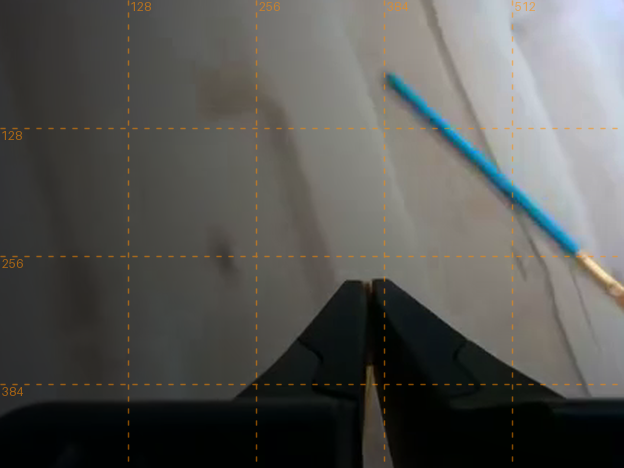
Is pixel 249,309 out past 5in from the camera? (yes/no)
yes

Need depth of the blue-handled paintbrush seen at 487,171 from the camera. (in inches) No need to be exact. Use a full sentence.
Relative to the camera, the blue-handled paintbrush seen at 487,171 sits at a depth of 10in.

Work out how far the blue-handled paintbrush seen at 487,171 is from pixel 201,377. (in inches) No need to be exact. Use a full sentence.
Pixel 201,377 lies at a distance from the blue-handled paintbrush seen at 487,171 of about 7in.

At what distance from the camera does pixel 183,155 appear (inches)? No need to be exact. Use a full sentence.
Pixel 183,155 sits 10in from the camera.

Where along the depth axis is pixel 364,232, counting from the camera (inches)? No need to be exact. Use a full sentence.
In this image, the depth of pixel 364,232 is roughly 9in.

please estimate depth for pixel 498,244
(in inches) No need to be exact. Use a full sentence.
The camera is separated from pixel 498,244 by 9in.

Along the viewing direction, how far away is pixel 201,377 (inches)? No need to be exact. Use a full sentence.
The picture puts pixel 201,377 at a depth of 9in.

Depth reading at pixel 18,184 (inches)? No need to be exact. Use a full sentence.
Pixel 18,184 appears at a camera distance of 9in.

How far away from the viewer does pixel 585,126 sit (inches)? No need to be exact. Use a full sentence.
From the lens, pixel 585,126 is about 10in away.

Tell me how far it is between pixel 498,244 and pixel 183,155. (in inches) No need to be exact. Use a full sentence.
The actual distance between pixel 498,244 and pixel 183,155 is close to 7in.

